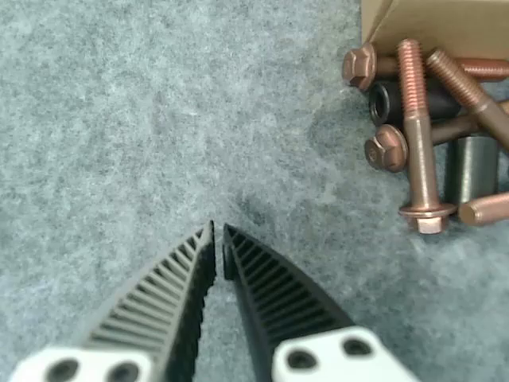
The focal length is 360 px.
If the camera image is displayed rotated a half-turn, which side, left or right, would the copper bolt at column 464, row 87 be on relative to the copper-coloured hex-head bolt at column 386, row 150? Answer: left
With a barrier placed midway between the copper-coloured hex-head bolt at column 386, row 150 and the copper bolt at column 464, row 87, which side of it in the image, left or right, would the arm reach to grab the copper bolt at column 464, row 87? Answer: right
